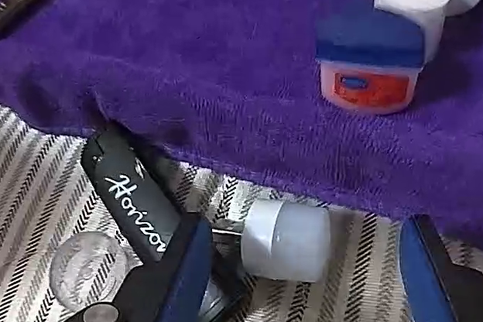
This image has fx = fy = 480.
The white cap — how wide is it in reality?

About 1.0 inches

